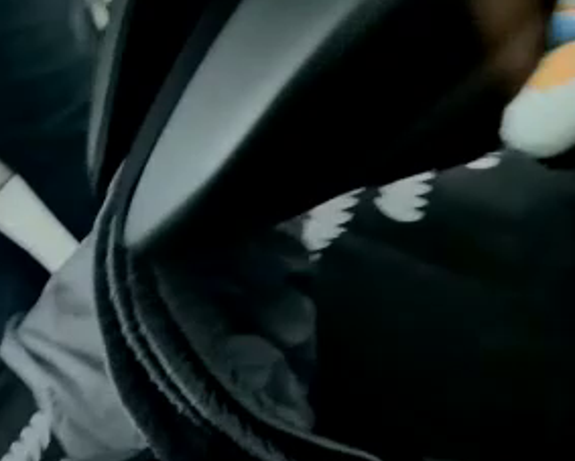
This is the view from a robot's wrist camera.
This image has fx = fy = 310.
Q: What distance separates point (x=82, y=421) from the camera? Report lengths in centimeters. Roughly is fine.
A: I'd say 16 cm.
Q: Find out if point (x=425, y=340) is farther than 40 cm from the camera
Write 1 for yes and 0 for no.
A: 0
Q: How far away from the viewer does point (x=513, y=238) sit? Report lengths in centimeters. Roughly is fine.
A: About 25 cm from the camera.
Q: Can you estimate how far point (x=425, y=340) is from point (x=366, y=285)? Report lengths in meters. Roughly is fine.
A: Approximately 0.06 m.
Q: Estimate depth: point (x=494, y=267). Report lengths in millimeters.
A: Maybe 231 mm.
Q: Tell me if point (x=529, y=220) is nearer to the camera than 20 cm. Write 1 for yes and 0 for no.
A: 0
